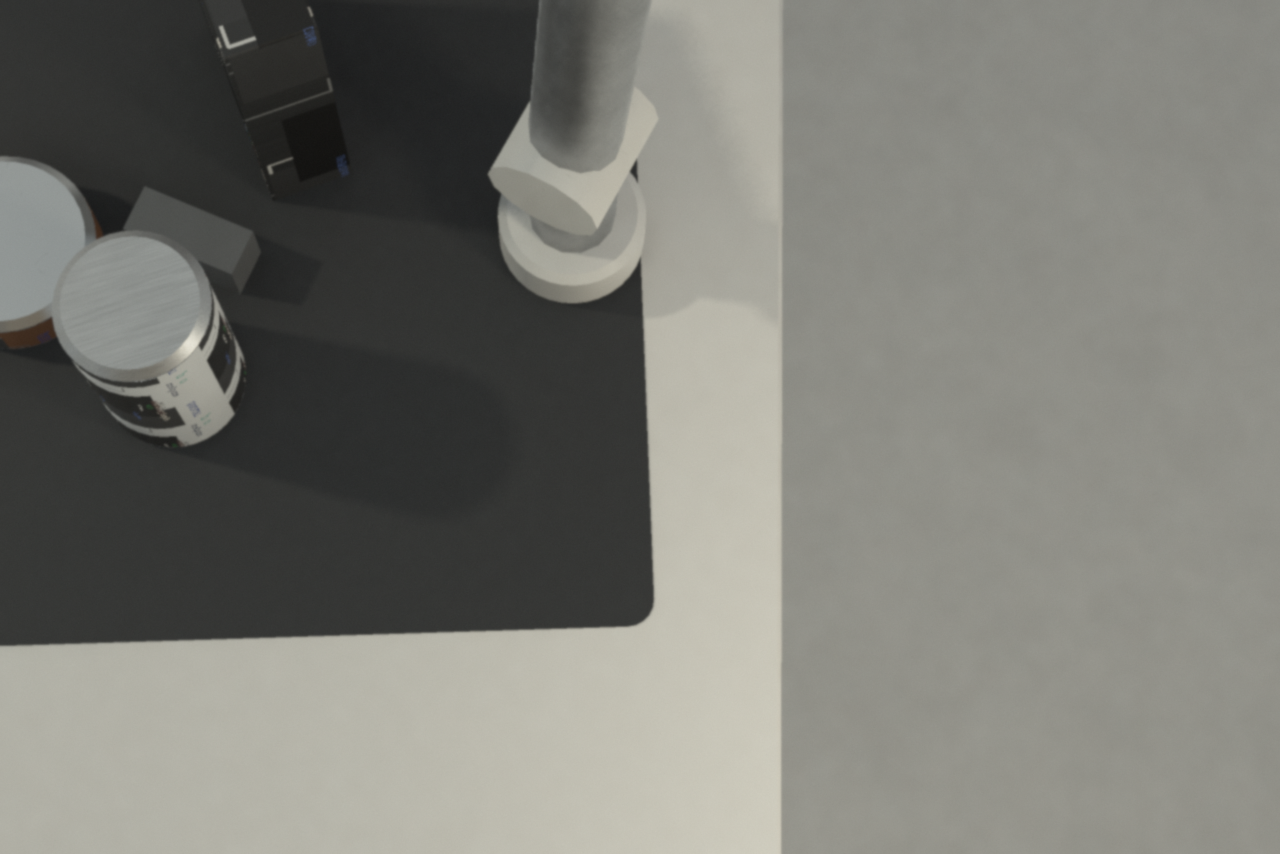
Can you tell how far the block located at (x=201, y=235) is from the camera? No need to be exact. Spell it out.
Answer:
one hundred eight centimetres
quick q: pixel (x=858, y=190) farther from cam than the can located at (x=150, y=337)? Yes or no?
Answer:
yes
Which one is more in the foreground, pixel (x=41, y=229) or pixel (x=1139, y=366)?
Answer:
pixel (x=41, y=229)
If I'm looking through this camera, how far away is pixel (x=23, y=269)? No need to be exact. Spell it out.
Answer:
one hundred six centimetres
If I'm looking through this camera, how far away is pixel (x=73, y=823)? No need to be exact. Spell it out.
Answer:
one hundred four centimetres
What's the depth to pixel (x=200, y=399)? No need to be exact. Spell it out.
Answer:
one hundred two centimetres
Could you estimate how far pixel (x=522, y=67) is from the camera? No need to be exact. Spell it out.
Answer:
one hundred thirteen centimetres
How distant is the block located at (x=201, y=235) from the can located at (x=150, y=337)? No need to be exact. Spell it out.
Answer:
twelve centimetres
